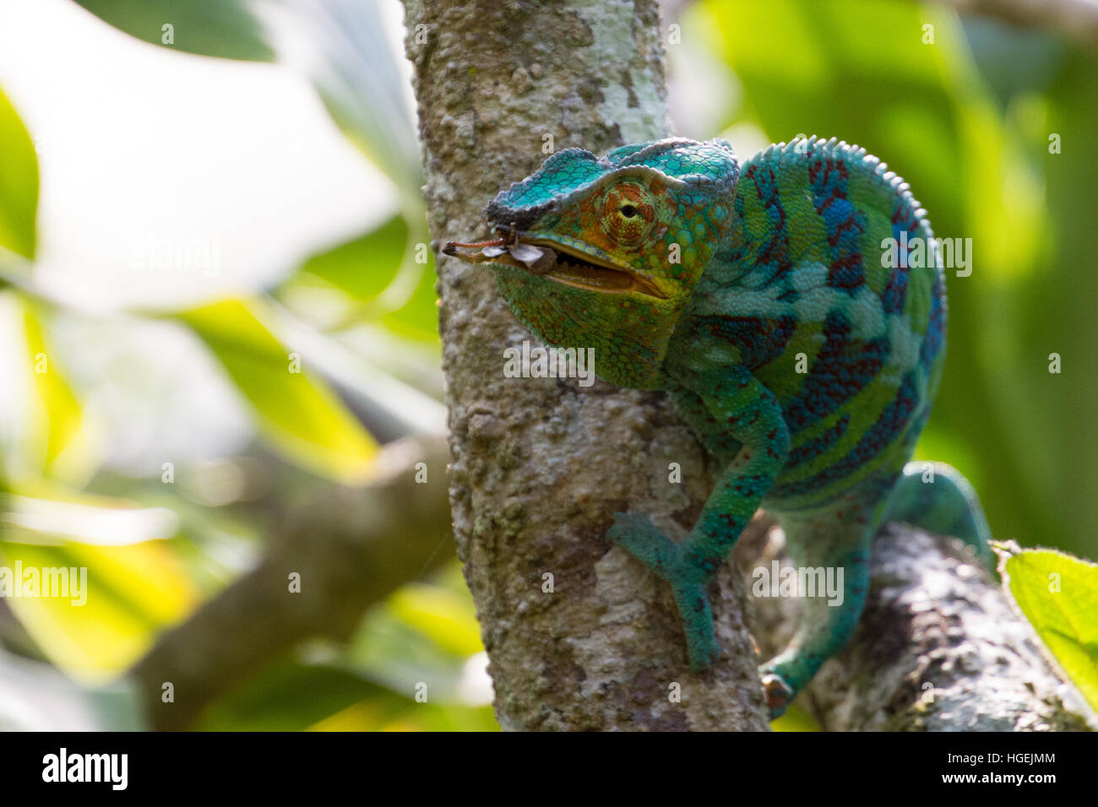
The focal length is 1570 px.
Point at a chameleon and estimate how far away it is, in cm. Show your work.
Pixel: (750, 351)
Endpoints: (627, 145), (864, 602)
Apparent size = √((864 - 627)² + (602 - 145)²) = 515 px
True size ≈ 9.5 cm
Depth = focal length · true size / apparent size = 1570 · 9.5 / 515 = 29.0 cm
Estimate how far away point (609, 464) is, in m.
0.275
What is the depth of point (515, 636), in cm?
27.1
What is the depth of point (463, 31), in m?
0.293
